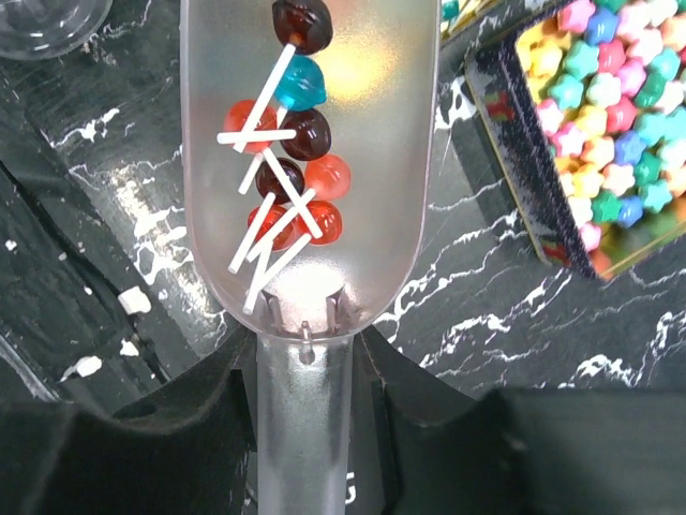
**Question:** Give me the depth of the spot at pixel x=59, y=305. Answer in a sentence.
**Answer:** The camera depth at the spot at pixel x=59, y=305 is 11.3in.

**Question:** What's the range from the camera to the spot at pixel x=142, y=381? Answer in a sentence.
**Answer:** Relative to the camera, the spot at pixel x=142, y=381 sits at a depth of 12.3in.

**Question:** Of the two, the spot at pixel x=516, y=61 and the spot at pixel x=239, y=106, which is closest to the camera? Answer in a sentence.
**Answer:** Between the spot at pixel x=239, y=106 and the spot at pixel x=516, y=61, the nearer to the camera turns out to be the spot at pixel x=239, y=106.

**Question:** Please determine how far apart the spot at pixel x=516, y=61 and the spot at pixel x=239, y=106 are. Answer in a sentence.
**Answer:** The real-world distance between the spot at pixel x=516, y=61 and the spot at pixel x=239, y=106 is approximately 8.3in.

